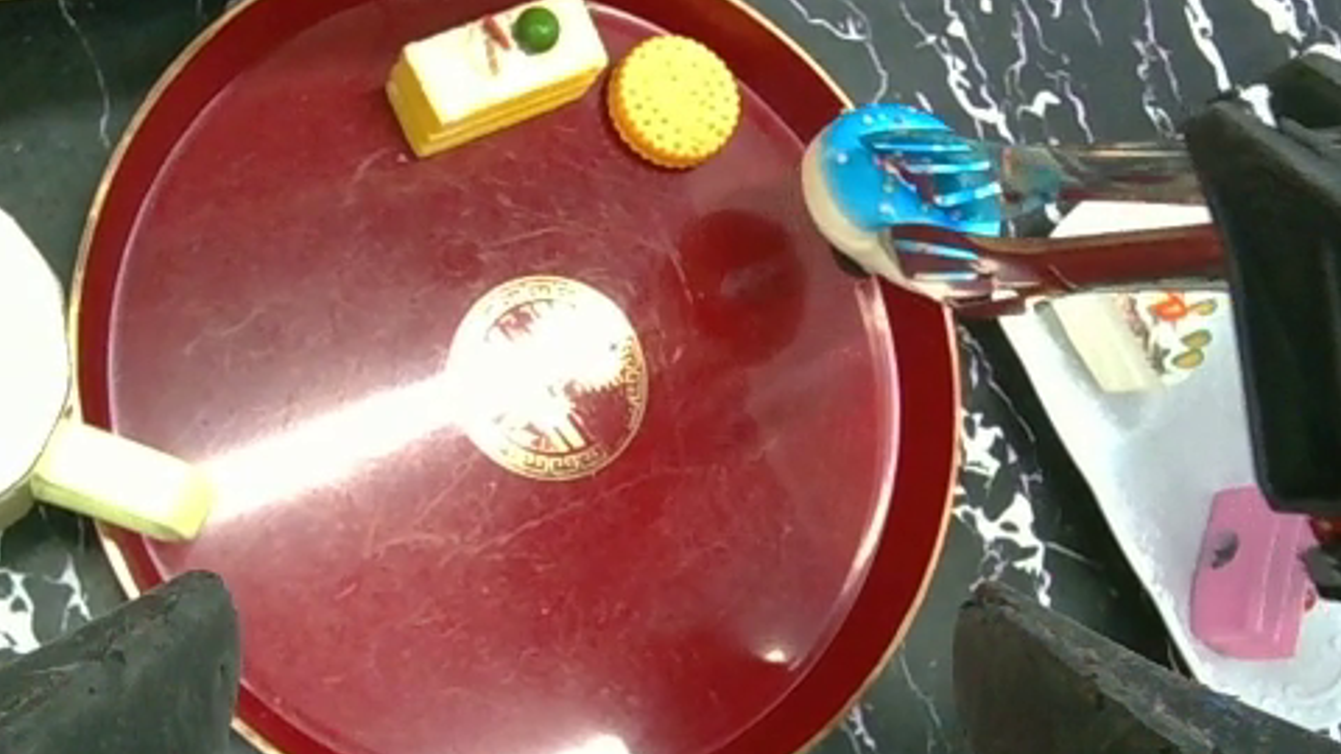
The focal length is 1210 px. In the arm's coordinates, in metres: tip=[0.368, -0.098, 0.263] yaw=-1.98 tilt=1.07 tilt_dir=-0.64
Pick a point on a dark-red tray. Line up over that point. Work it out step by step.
Dark-red tray: pixel (286, 328)
Going straight down, the gripper lands at: (299, 617)
Gap right in the image ≈ -0.009 m
Gap up in the image ≈ 0.090 m
Image right, in the arm's axes = (cos(yaw), sin(yaw)) = (cos(-1.98), sin(-1.98)) = (-0.398, -0.917)
Image up, in the arm's axes = (-sin(yaw), cos(yaw)) = (0.917, -0.398)
Move = gap right × image right + gap up × image up = -0.009 × (-0.398, -0.917) + 0.090 × (0.917, -0.398) = (0.086, -0.028) m
New position = tip + move = (0.368, -0.098) + (0.086, -0.028) = (0.454, -0.126) m
Length of the move = √(0.086² + (-0.028)²) = 0.090 m
Lined up before the move (within 0.02 m)? 0.090 ≥ 0.02, so no
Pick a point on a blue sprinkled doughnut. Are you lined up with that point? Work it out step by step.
Blue sprinkled doughnut: pixel (900, 191)
Going straight down, the gripper lands at: (299, 617)
Gap right in the image ≈ 0.147 m
Gap up in the image ≈ 0.119 m
Image right, in the arm's axes = (cos(yaw), sin(yaw)) = (cos(-1.98), sin(-1.98)) = (-0.398, -0.917)
Image up, in the arm's axes = (-sin(yaw), cos(yaw)) = (0.917, -0.398)
Move = gap right × image right + gap up × image up = 0.147 × (-0.398, -0.917) + 0.119 × (0.917, -0.398) = (0.051, -0.182) m
New position = tip + move = (0.368, -0.098) + (0.051, -0.182) = (0.419, -0.280) m
Length of the move = √(0.051² + (-0.182)²) = 0.189 m
Lined up (within 0.02 m)? 0.189 ≥ 0.02, so no
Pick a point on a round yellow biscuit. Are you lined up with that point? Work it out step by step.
Round yellow biscuit: pixel (674, 101)
Going straight down, the gripper lands at: (299, 617)
Gap right in the image ≈ 0.121 m
Gap up in the image ≈ 0.182 m
Image right, in the arm's axes = (cos(yaw), sin(yaw)) = (cos(-1.98), sin(-1.98)) = (-0.398, -0.917)
Image up, in the arm's axes = (-sin(yaw), cos(yaw)) = (0.917, -0.398)
Move = gap right × image right + gap up × image up = 0.121 × (-0.398, -0.917) + 0.182 × (0.917, -0.398) = (0.119, -0.183) m
New position = tip + move = (0.368, -0.098) + (0.119, -0.183) = (0.487, -0.281) m
Length of the move = √(0.119² + (-0.183)²) = 0.218 m
Lined up (within 0.02 m)? 0.218 ≥ 0.02, so no
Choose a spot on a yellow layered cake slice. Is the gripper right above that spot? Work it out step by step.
Yellow layered cake slice: pixel (495, 68)
Going straight down, the gripper lands at: (299, 617)
Gap right in the image ≈ 0.048 m
Gap up in the image ≈ 0.170 m
Image right, in the arm's axes = (cos(yaw), sin(yaw)) = (cos(-1.98), sin(-1.98)) = (-0.398, -0.917)
Image up, in the arm's axes = (-sin(yaw), cos(yaw)) = (0.917, -0.398)
Move = gap right × image right + gap up × image up = 0.048 × (-0.398, -0.917) + 0.170 × (0.917, -0.398) = (0.137, -0.112) m
New position = tip + move = (0.368, -0.098) + (0.137, -0.112) = (0.505, -0.210) m
Length of the move = √(0.137² + (-0.112)²) = 0.177 m
Lined up (within 0.02 m)? 0.177 ≥ 0.02, so no
